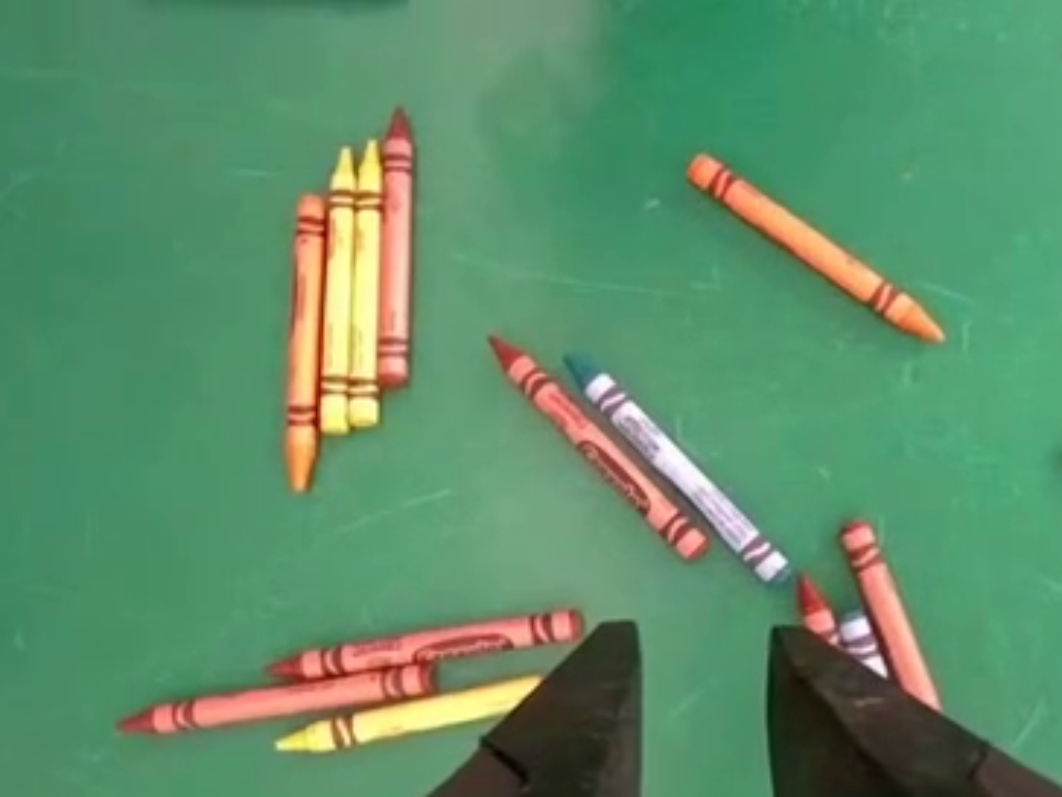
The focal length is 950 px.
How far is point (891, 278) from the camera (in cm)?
28.9
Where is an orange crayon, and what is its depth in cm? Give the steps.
Pixel: (786, 229)
Endpoints: (693, 164), (944, 339)
Apparent size = sqrt((944 - 693)^2 + (339 - 164)^2) = 306 px
True size ≈ 9.3 cm
Depth = focal length * true size / apparent size = 950 * 9.3 / 306 = 28.9 cm
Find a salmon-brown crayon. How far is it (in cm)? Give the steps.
Pixel: (590, 439)
Endpoints: (490, 342), (701, 552)
Apparent size = sqrt((701 - 490)^2 + (552 - 342)^2) = 298 px
True size ≈ 9.0 cm
Depth = focal length * true size / apparent size = 950 * 9.0 / 298 = 28.7 cm
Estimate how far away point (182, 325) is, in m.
0.296
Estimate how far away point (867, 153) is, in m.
0.296
